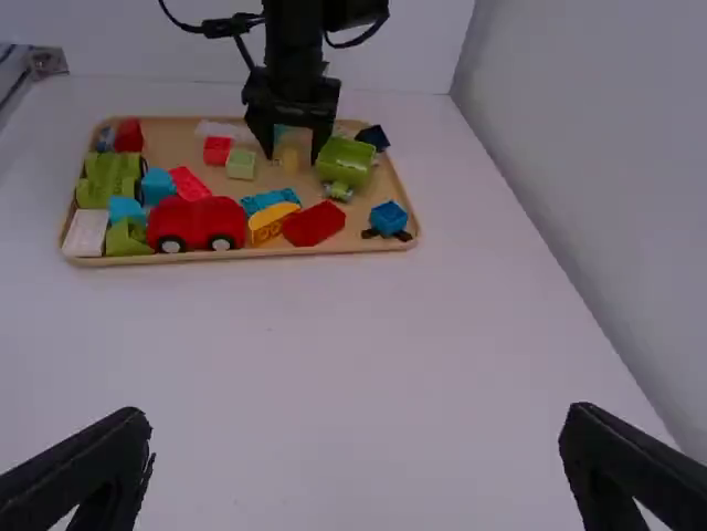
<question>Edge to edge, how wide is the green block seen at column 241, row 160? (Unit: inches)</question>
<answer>approximately 1.3 in</answer>
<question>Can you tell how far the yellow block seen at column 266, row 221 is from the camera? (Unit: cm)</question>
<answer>approximately 44.6 cm</answer>
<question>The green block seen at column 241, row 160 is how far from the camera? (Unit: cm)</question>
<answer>approximately 52.8 cm</answer>
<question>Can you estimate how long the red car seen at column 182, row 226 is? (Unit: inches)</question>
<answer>approximately 3.7 in</answer>
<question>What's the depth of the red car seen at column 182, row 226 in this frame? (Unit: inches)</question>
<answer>approximately 16.8 in</answer>
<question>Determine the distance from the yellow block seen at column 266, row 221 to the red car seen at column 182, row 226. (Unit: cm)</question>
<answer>approximately 8.2 cm</answer>
